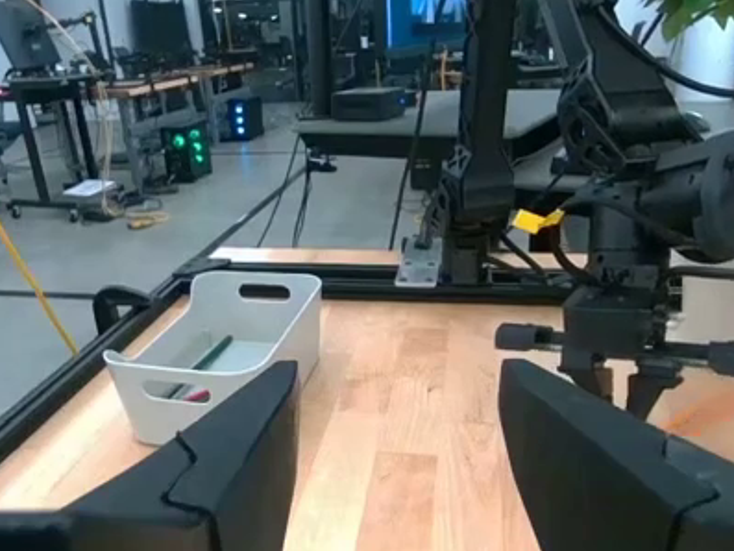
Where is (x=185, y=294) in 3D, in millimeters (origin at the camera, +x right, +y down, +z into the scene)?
(-238, 26, 779)

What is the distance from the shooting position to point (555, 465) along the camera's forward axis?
8.4 cm

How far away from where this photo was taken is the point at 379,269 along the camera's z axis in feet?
2.64

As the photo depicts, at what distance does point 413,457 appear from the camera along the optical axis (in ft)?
1.55

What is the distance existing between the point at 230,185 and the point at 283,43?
5.391ft

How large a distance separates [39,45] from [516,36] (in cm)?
445.6

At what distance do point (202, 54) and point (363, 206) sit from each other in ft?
9.00

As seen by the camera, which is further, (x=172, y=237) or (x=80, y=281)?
(x=172, y=237)

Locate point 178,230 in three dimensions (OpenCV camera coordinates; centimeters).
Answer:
(-125.8, -30.1, 396.1)

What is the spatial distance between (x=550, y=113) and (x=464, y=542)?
1023 millimetres

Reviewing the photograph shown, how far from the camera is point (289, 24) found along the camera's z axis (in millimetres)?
5611

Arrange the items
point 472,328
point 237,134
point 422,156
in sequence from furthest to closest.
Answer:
point 237,134
point 422,156
point 472,328

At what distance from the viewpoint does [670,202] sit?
0.40 meters

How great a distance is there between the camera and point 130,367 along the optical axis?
0.46m

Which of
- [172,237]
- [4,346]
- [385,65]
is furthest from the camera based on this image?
[172,237]

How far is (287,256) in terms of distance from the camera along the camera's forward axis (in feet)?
2.90

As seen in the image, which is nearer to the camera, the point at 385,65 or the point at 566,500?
the point at 566,500

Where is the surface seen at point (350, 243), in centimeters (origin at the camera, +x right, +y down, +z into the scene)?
(-9.1, -17.2, 321.3)

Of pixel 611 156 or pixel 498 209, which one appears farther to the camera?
pixel 498 209

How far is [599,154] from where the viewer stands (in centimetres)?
44.0

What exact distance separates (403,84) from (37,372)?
6.367 ft

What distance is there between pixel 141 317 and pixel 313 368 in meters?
0.24

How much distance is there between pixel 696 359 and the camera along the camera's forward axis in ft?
1.37
